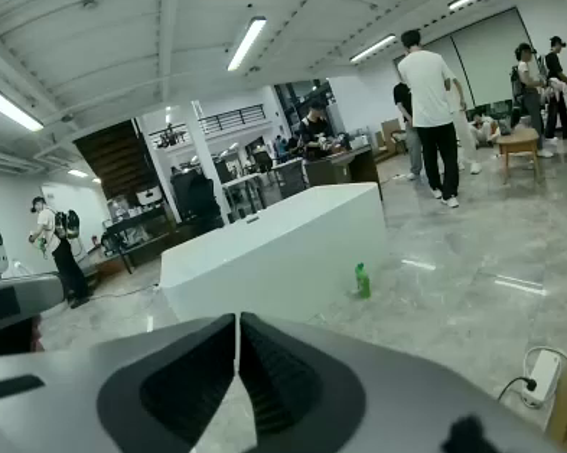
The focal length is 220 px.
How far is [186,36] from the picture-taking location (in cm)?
208.8

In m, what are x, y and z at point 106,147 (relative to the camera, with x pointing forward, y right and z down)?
(3.591, -3.839, -1.713)

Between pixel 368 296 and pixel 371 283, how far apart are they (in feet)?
0.47

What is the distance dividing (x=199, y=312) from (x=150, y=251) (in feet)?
10.93

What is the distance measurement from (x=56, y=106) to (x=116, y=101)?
1166 millimetres

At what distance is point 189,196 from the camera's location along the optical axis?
3865 mm

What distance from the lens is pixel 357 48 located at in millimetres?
3990

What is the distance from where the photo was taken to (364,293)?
4.364ft

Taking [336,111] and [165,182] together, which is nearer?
[165,182]

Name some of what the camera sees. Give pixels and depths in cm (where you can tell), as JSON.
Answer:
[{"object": "green bottle", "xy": [359, 279], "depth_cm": 130.6}, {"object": "long white tub", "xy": [277, 253], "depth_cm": 111.9}, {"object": "plug block", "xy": [540, 377]}]

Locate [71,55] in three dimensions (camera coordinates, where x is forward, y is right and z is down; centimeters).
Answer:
(125.7, -225.0, -189.9)

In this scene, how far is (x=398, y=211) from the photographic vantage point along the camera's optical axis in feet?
7.85

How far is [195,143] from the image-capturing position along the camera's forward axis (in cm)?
375.5

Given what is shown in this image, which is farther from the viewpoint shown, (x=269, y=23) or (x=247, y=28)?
(x=269, y=23)

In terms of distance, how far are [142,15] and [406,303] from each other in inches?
132.53

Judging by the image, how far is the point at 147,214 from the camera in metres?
3.10

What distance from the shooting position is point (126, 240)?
366.7 centimetres

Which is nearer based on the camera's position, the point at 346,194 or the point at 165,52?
the point at 346,194
